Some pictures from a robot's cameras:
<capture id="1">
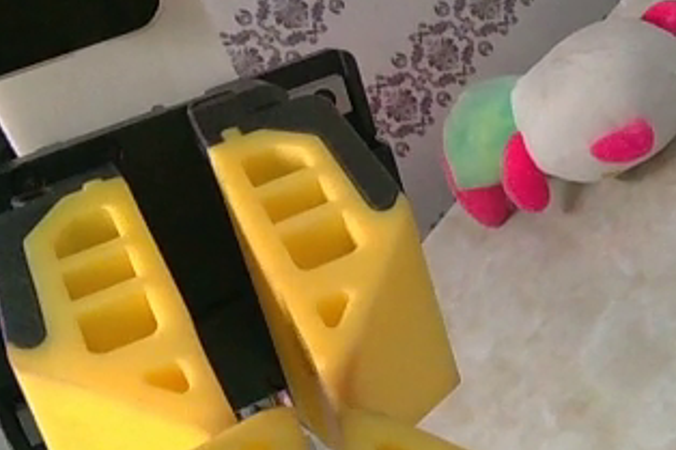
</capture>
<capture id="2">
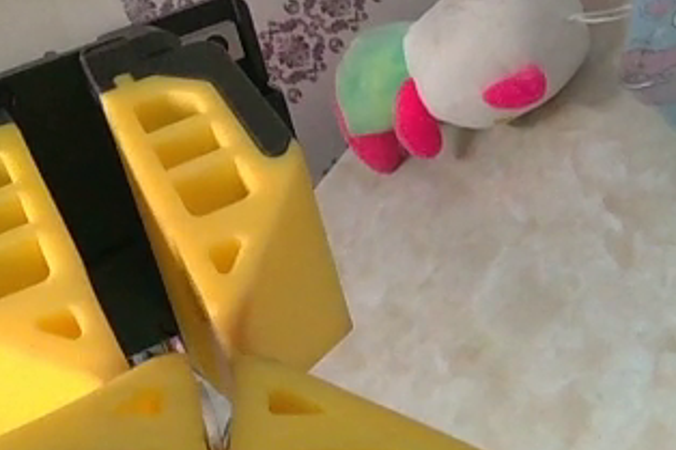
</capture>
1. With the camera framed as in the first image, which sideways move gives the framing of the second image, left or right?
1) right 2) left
1
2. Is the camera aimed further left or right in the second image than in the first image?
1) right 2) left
1
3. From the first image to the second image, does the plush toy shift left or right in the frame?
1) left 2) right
1
